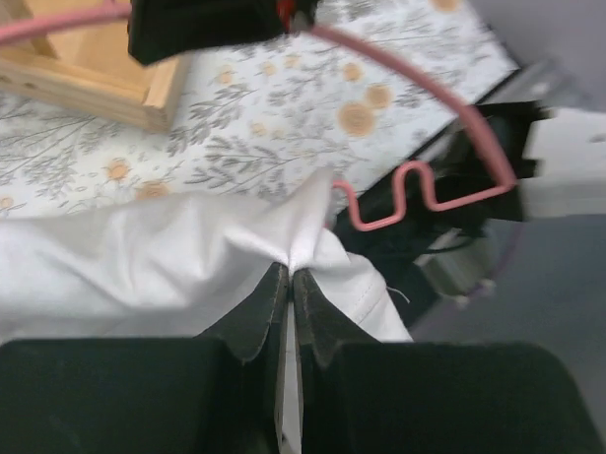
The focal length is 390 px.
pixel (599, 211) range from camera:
258 mm.
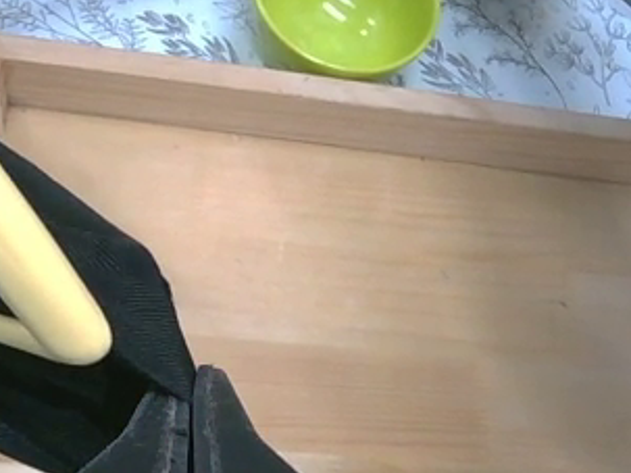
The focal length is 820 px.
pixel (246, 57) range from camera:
517 mm.
